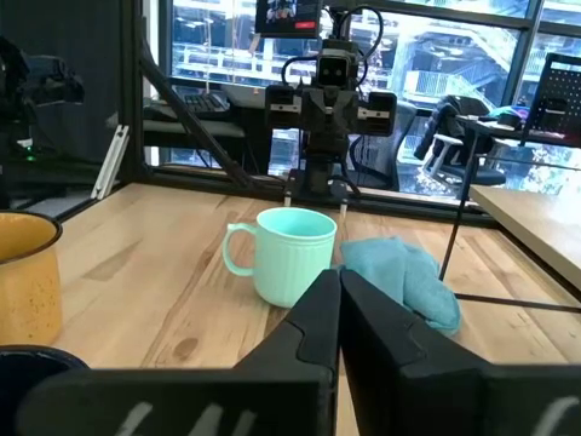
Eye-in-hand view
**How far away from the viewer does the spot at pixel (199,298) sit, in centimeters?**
About 43.6 centimeters.

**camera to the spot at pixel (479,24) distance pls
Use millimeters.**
3250 millimeters.

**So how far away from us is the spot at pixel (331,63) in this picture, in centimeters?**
Approximately 58.4 centimeters.

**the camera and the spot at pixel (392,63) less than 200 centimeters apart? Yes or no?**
No.

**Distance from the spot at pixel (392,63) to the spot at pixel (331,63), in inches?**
It comes to 124.2 inches.

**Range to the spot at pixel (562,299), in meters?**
The camera is 0.516 meters from the spot at pixel (562,299).

